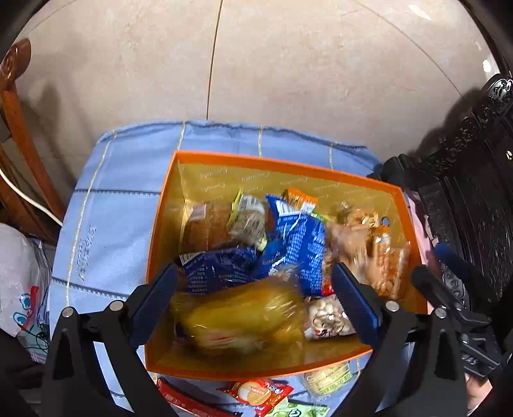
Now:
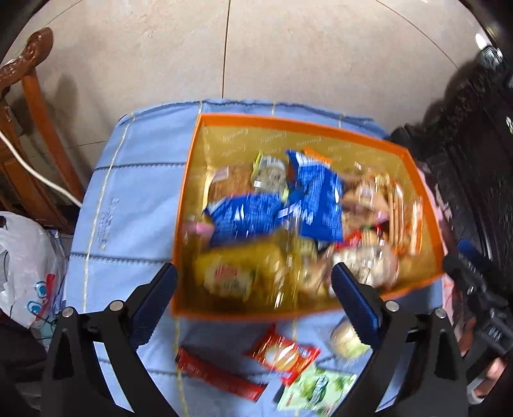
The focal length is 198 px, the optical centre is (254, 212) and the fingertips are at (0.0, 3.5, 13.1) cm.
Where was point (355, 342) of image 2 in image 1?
[328, 381]
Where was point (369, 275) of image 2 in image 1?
[345, 325]
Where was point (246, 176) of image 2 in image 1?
[224, 218]
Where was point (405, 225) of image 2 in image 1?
[389, 269]
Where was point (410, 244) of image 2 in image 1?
[393, 289]
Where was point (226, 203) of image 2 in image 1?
[199, 258]
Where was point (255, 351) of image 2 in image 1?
[229, 388]
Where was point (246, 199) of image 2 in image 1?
[219, 256]
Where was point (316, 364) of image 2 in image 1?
[289, 399]
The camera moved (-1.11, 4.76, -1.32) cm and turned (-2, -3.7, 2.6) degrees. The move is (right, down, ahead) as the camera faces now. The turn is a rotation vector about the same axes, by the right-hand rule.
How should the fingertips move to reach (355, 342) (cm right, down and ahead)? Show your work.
In image 1: (328, 381)
Lens distortion: too large to triangulate
Estimated depth ≈ 18.5 cm
Right of the camera ≈ 12.7 cm
Down from the camera ≈ 16.5 cm
From the fingertips = (right, down, depth) - fingertips = (12.7, 16.5, 18.5) - (0.0, 3.5, 13.1) = (12.7, 13.0, 5.4) cm
Between the fingers? no
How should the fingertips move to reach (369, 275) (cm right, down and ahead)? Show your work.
In image 1: (345, 325)
Lens distortion: too large to triangulate
Estimated depth ≈ 19.9 cm
Right of the camera ≈ 13.8 cm
Down from the camera ≈ 7.6 cm
From the fingertips = (right, down, depth) - fingertips = (13.8, 7.6, 19.9) - (0.0, 3.5, 13.1) = (13.8, 4.1, 6.8) cm
Between the fingers? no
